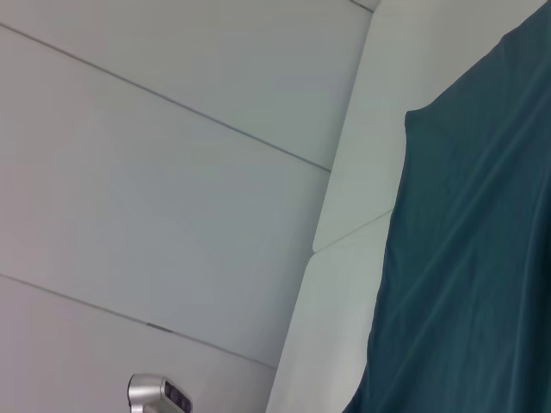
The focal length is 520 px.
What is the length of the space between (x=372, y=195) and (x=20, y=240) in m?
0.58

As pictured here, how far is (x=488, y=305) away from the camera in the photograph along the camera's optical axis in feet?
1.43

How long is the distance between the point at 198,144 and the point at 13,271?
1.252ft

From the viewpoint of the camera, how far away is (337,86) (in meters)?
1.09

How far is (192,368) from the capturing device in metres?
0.91

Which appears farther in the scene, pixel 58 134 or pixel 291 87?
pixel 291 87

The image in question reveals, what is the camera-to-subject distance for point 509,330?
15.84 inches

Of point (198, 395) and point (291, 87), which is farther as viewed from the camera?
point (291, 87)

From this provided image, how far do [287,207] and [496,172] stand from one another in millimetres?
544

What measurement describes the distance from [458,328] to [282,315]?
529 mm

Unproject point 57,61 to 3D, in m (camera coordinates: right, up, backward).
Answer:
(-0.399, 0.264, -0.943)

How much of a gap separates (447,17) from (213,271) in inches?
22.12

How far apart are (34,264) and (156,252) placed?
19.7 centimetres

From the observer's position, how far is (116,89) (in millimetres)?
961

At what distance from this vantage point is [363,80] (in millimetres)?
1034

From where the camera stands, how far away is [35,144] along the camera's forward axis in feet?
2.99

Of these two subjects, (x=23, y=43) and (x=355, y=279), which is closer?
(x=355, y=279)

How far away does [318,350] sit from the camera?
0.75m

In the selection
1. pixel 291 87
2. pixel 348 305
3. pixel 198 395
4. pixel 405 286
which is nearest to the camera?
pixel 405 286

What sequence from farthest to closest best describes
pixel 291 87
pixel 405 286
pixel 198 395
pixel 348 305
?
pixel 291 87 → pixel 198 395 → pixel 348 305 → pixel 405 286

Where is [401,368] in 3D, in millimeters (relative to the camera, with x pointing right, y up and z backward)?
(119, -158, -518)

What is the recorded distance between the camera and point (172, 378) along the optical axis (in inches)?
35.35

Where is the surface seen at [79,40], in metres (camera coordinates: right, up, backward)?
(-0.365, 0.307, -0.958)
